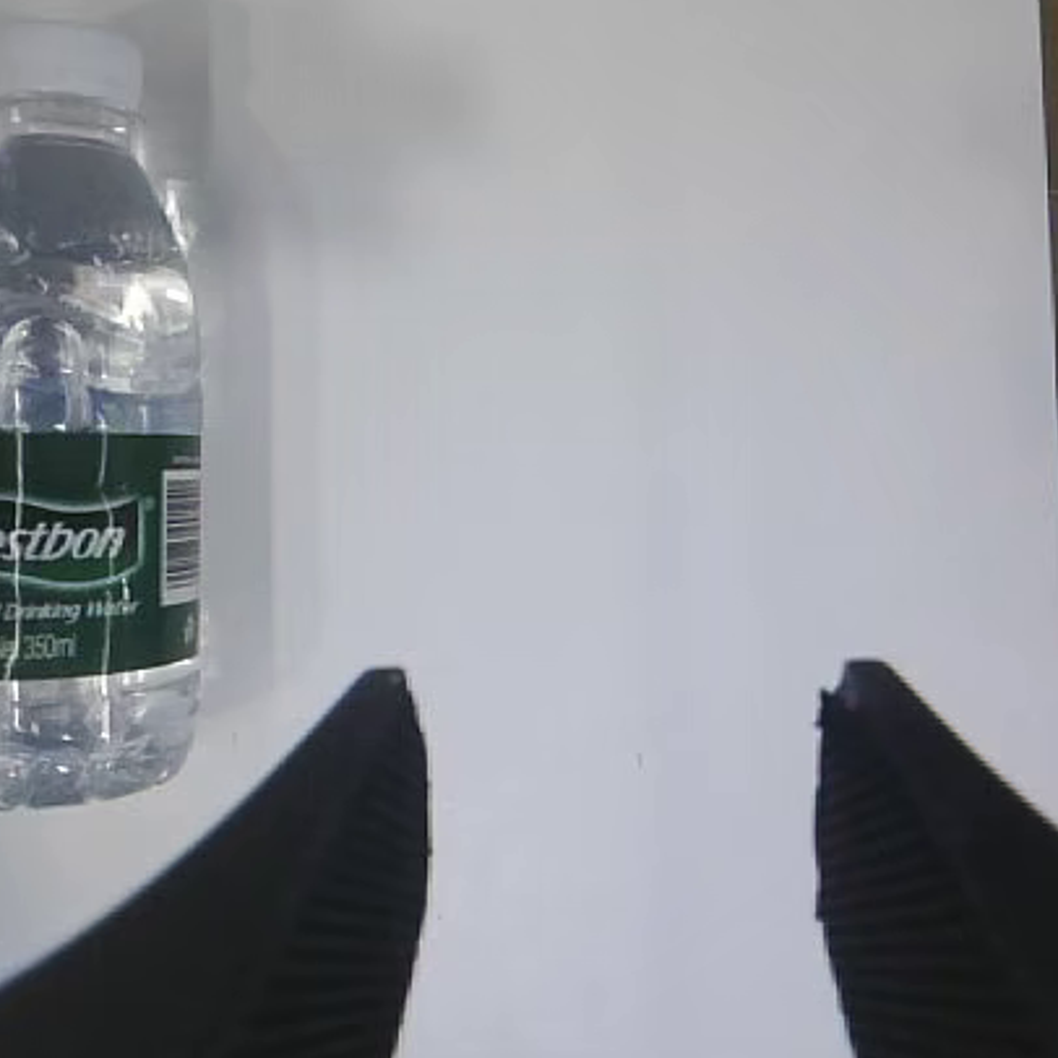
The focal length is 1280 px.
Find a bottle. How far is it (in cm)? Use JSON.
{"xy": [61, 384], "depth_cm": 28.3}
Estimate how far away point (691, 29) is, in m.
0.38
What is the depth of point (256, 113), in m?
0.35
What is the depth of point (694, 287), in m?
0.38
